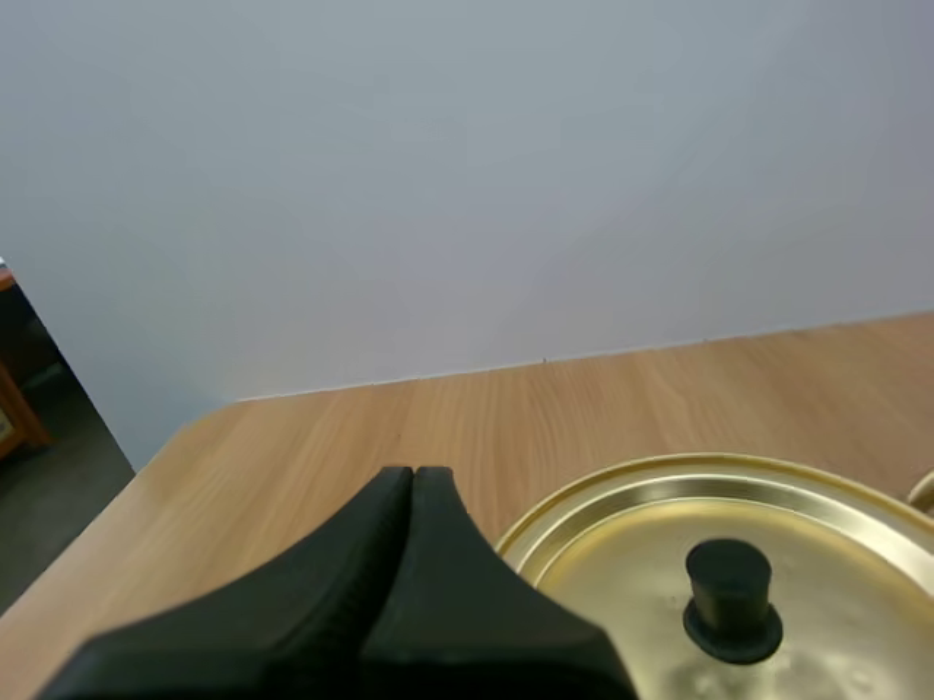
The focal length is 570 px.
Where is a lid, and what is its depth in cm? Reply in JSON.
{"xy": [644, 563], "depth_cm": 21.0}
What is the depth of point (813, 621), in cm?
18.1
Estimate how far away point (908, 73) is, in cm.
38.5
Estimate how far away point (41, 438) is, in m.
1.906
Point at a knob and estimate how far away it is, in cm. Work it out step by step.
Location: (728, 597)
Edges: (733, 540), (733, 664)
Span in the image = 664 - 540 = 124 px
True span ≈ 3.6 cm
Depth = focal length * true span / span in the image = 570 * 3.6 / 124 = 16.5 cm
